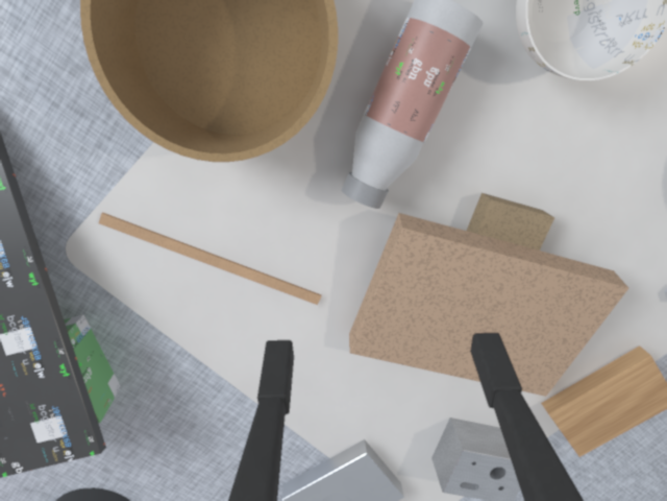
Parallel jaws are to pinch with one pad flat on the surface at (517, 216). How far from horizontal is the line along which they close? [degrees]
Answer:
90
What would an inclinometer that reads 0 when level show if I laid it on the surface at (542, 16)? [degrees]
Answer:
0
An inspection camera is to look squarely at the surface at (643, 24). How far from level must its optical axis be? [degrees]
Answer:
15
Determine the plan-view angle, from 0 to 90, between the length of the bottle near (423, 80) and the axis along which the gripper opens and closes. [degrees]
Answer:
64
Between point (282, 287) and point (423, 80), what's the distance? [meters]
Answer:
0.184
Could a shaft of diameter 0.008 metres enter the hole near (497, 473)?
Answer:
Yes
